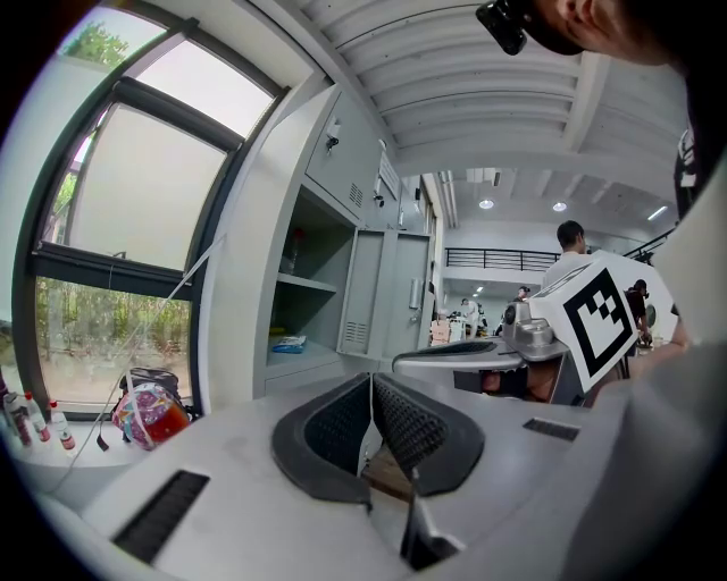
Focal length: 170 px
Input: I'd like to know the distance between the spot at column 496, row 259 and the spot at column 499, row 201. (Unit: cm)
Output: About 212.9 centimetres, straight-line.
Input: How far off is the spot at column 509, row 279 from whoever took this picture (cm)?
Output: I'd estimate 528.2 centimetres.
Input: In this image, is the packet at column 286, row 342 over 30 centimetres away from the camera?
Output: yep
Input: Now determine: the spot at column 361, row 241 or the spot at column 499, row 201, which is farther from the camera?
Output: The spot at column 499, row 201, I'd say.
